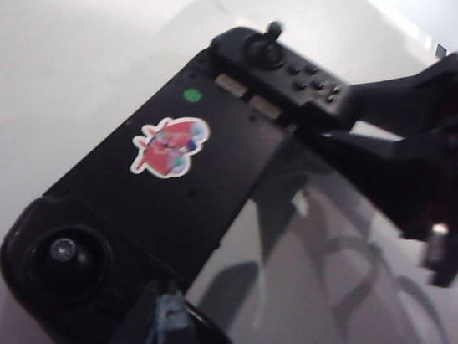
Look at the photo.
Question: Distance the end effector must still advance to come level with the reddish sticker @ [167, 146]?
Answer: 112 mm.

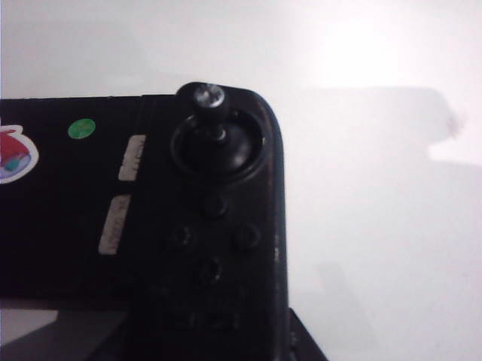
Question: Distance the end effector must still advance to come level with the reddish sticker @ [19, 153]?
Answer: 51 mm.

